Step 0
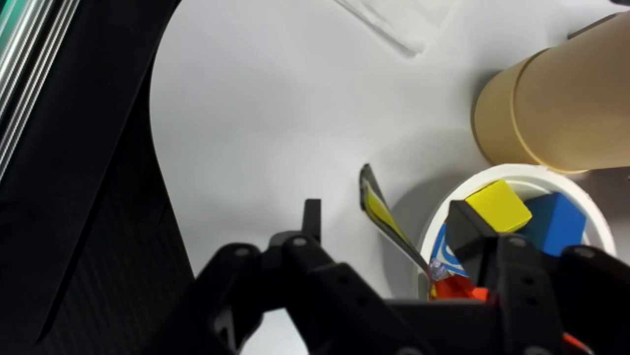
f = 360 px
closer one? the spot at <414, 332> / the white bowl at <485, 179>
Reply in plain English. Pretty sure it's the spot at <414, 332>.
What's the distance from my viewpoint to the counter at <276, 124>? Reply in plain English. 27.0cm or so.
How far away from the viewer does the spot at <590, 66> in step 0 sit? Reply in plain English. Its depth is about 20.1cm.
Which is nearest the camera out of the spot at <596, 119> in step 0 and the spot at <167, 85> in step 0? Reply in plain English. The closer one is the spot at <596, 119> in step 0.
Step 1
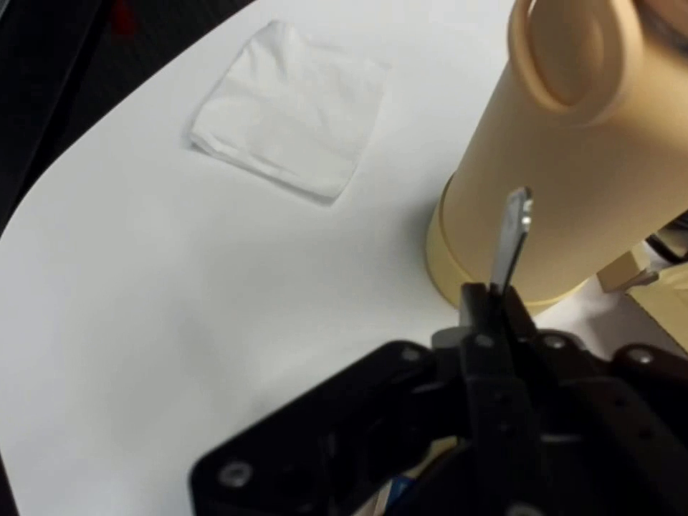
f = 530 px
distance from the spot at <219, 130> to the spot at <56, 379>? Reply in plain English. About 17.1cm, straight-line.
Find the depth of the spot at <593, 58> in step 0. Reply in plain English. Estimated at 20.1cm.
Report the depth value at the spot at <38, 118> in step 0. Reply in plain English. Depth: 23.9cm.
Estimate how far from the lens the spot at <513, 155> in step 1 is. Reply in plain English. It's roughly 18.7cm from the lens.
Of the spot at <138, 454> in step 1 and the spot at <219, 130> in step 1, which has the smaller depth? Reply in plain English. the spot at <138, 454> in step 1
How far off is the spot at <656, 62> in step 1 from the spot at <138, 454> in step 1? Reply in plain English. Around 28.4cm.
